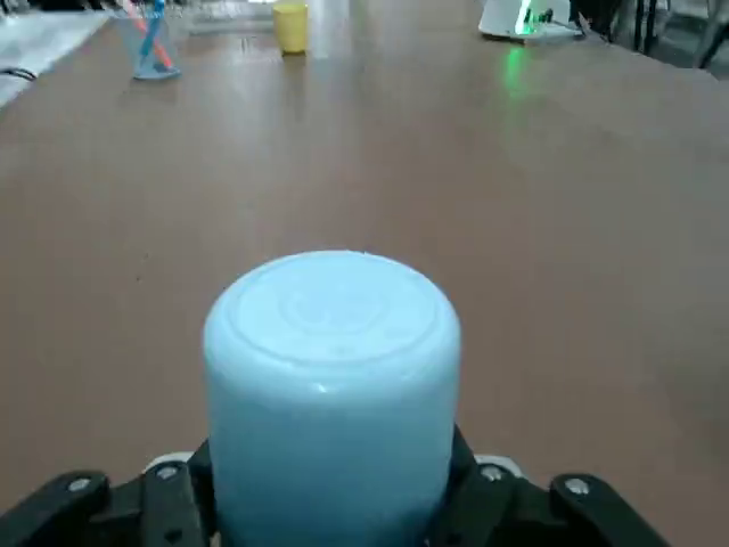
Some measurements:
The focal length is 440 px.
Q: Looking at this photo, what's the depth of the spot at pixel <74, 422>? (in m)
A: Approximately 0.264 metres
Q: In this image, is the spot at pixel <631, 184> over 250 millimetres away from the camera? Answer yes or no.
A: Yes
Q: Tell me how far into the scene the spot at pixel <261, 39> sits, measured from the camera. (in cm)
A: Approximately 100.7 centimetres
